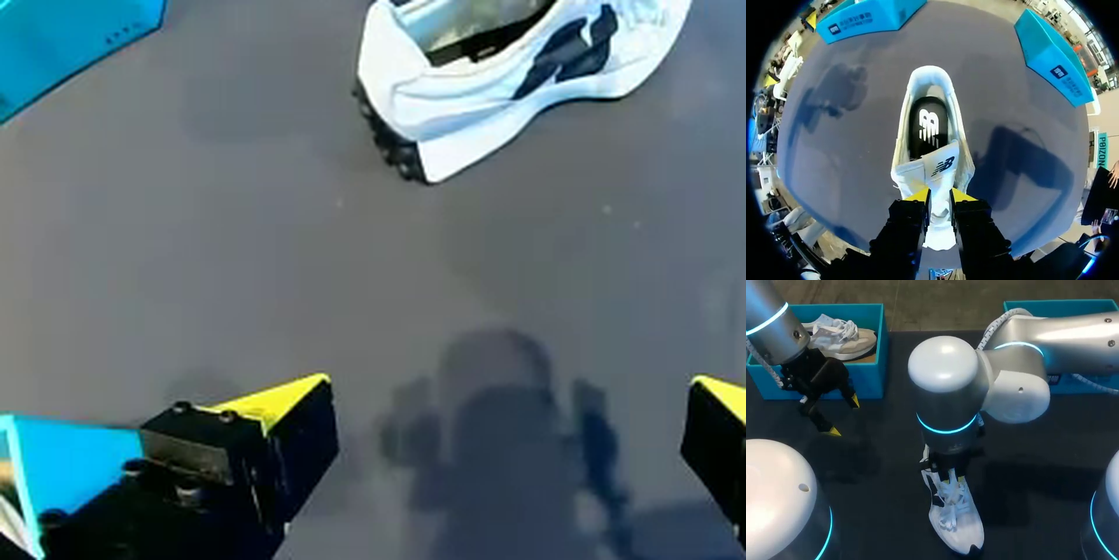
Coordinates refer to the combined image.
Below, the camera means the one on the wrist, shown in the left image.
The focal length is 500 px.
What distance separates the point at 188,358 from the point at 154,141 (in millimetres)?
198

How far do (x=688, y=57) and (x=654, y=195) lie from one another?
5.53 inches

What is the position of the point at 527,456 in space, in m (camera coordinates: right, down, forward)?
(0.085, 0.107, 0.271)

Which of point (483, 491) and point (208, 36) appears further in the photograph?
point (208, 36)

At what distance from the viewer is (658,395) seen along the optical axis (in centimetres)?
25.8

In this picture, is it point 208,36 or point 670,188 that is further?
point 208,36

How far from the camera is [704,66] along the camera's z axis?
302 millimetres

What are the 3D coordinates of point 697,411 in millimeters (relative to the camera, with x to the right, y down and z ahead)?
(75, 35, 97)

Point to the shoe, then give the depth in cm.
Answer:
(518, 48), 24.9 cm

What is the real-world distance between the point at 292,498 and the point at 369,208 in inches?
10.22

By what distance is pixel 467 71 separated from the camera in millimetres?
254

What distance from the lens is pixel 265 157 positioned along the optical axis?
373 mm

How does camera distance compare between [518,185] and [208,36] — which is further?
[208,36]

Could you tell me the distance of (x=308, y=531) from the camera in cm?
29.1

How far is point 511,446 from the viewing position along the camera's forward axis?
0.901ft

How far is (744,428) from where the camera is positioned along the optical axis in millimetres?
73

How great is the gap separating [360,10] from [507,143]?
0.196 meters

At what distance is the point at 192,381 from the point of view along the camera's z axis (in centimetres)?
33.7
